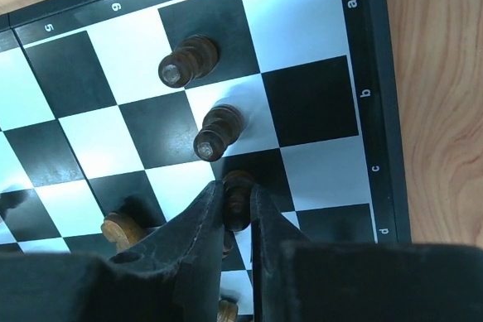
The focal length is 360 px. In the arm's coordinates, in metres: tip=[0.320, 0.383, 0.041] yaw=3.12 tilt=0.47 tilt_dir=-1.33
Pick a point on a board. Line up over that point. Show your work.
Board: at (44, 110)
Spot straight below the gripper: (237, 190)
Offset right in the picture ≈ -0.089 m
Offset up in the picture ≈ 0.029 m
Picture right, in the arm's axes = (cos(yaw), sin(yaw)) = (cos(3.12), sin(3.12)) = (-1.000, 0.022)
Picture up, in the arm's axes = (-sin(yaw), cos(yaw)) = (-0.022, -1.000)
Move = offset right * picture right + offset up * picture up = -0.089 * (-1.000, 0.022) + 0.029 * (-0.022, -1.000) = (0.088, -0.031) m
Target = tip + move = (0.320, 0.383) + (0.088, -0.031) = (0.408, 0.352) m
Distance to move = sqrt(0.088^2 + (-0.031)^2) = 0.093 m
Lined up to begin with (within 0.02 m)? 0.093 >= 0.02, so no
